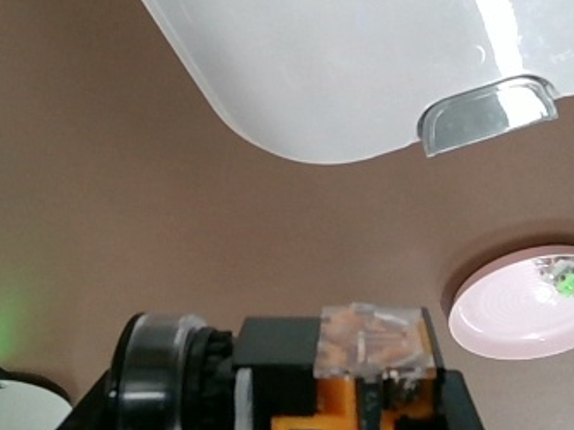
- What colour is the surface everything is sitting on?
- The surface is brown.
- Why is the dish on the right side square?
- It's actually round.
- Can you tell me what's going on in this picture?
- A black and orange gripper is at the bottom of the view over a brown surface, with a large white object with a clear tab at the top, a round pale pink dish on the right and part of a white round item at the lower left.
- camera distance: the point near (x=327, y=411) less than pixel (x=126, y=317)? True or false?
- true
